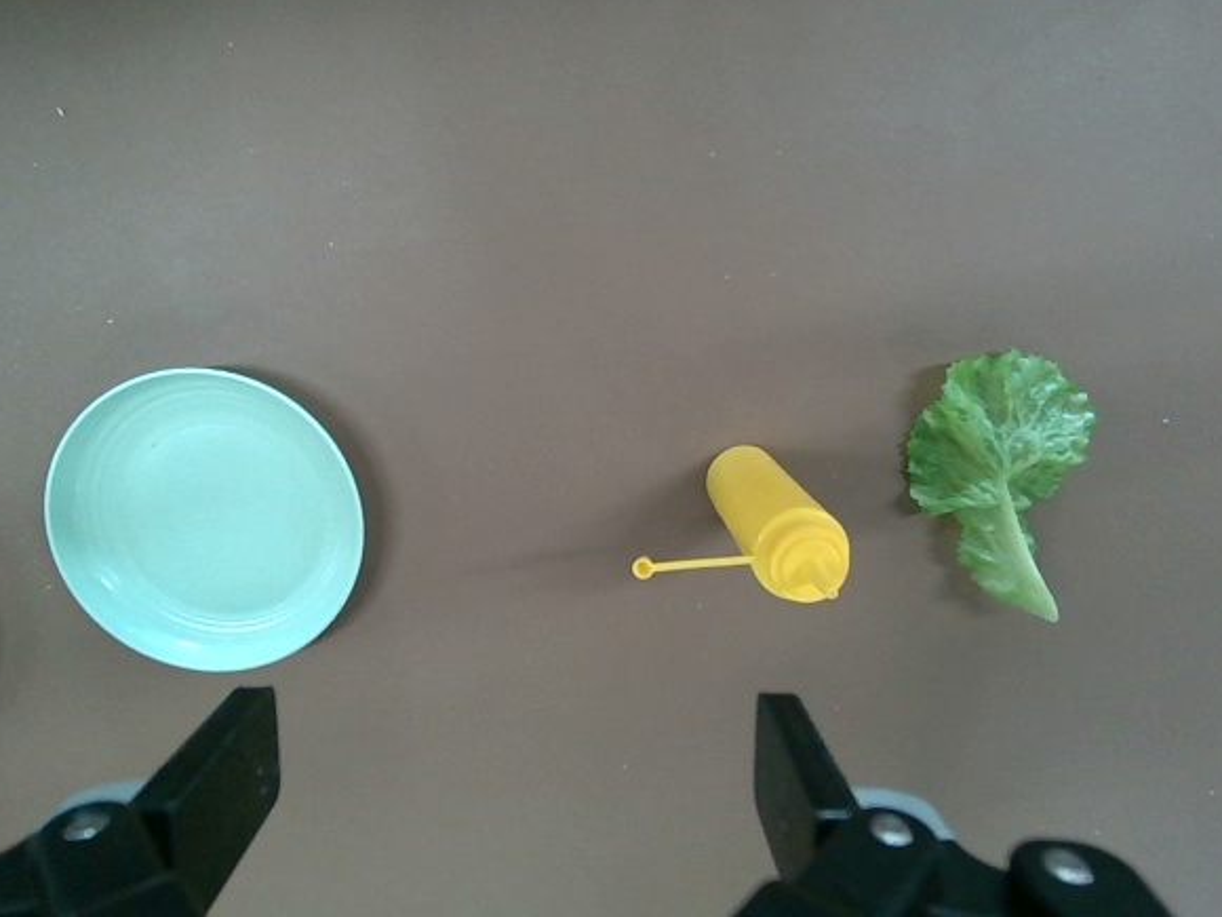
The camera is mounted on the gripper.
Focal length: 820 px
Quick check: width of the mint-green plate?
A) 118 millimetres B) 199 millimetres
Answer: B)
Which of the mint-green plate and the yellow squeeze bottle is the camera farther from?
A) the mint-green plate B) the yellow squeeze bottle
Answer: A)
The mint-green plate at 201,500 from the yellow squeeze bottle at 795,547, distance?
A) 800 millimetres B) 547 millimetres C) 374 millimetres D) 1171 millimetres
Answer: C)
